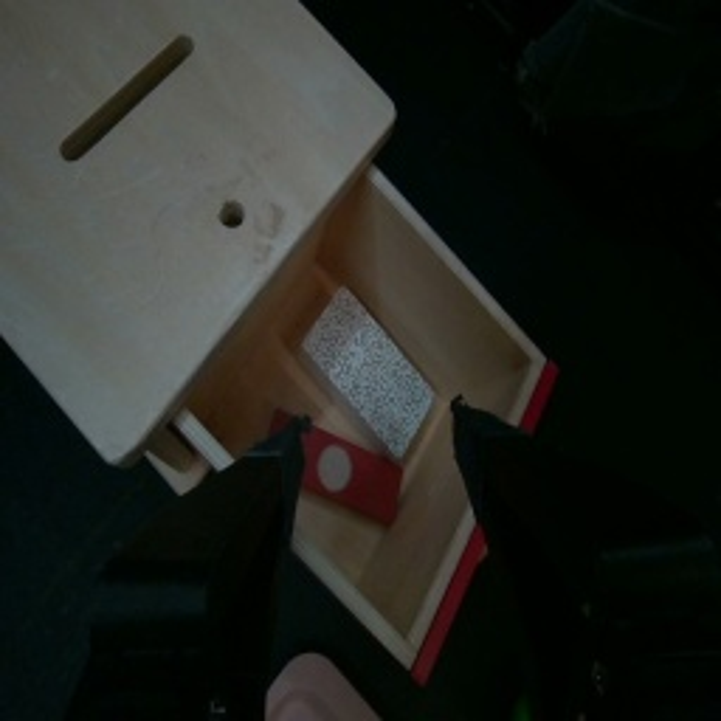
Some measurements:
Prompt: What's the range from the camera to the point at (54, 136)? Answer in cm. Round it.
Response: 15 centimetres

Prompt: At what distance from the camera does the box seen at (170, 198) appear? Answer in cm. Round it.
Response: 15 centimetres

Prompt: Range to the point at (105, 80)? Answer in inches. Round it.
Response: 6 inches

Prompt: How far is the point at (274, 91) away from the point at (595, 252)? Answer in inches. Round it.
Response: 10 inches

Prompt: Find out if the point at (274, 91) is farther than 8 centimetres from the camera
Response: yes

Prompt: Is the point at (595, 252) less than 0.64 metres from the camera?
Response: yes

